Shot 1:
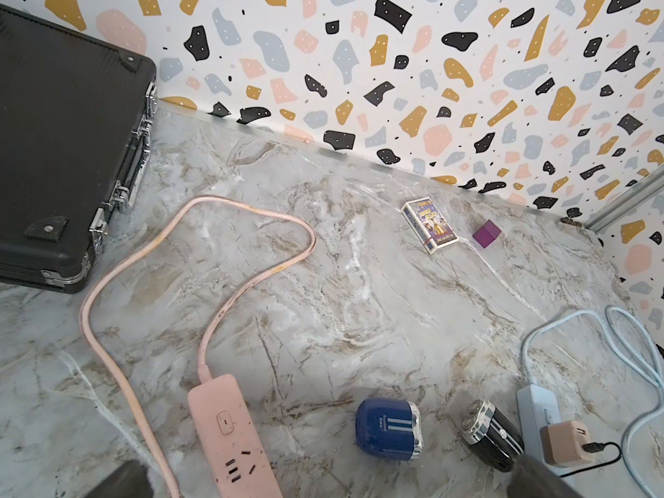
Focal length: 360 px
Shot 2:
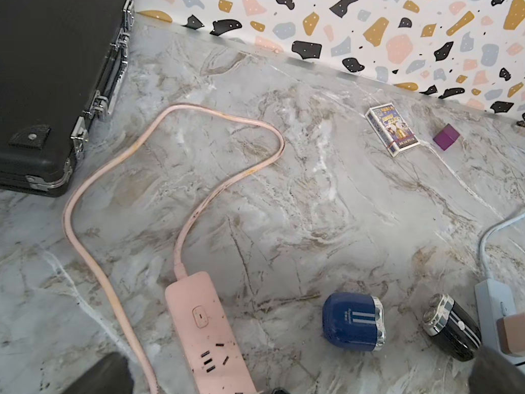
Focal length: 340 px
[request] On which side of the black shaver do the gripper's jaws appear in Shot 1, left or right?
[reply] left
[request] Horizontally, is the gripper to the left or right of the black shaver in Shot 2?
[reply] left
